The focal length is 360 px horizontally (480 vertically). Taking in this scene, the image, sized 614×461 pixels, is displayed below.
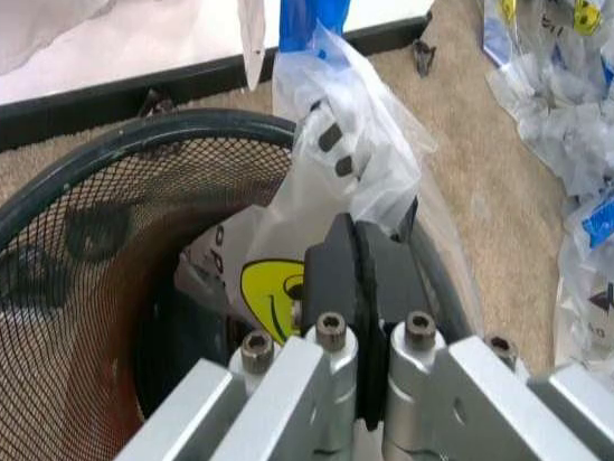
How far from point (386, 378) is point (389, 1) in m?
0.583

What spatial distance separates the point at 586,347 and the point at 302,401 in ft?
2.293

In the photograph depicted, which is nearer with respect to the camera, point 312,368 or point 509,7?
point 312,368

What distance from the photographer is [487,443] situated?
6.6 centimetres

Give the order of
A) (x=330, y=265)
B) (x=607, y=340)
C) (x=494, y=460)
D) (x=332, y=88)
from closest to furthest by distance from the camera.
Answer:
(x=494, y=460) → (x=330, y=265) → (x=332, y=88) → (x=607, y=340)

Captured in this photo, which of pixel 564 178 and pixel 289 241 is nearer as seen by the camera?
pixel 289 241

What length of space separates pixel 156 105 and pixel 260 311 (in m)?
0.354

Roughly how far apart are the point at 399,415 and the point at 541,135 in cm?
80.5

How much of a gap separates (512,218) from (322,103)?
634 mm

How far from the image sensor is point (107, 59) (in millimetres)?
403

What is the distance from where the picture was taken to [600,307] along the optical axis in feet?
1.948

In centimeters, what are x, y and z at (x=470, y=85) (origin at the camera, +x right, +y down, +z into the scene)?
(33.9, -22.5, 73.6)

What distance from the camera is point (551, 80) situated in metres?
0.782

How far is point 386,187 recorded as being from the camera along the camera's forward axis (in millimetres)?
144

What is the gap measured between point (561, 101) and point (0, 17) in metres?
0.918

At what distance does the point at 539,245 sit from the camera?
66.1 cm

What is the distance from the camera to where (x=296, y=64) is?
7.22 inches

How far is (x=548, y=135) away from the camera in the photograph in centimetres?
71.7

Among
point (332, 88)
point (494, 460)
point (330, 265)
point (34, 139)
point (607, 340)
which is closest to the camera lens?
point (494, 460)

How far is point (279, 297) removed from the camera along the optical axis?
0.632 feet

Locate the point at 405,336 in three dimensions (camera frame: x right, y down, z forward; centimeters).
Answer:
(2.4, 1.9, 8.8)

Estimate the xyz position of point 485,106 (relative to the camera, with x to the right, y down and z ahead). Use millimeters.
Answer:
(370, -191, 732)

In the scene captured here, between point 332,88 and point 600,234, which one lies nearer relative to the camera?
point 332,88
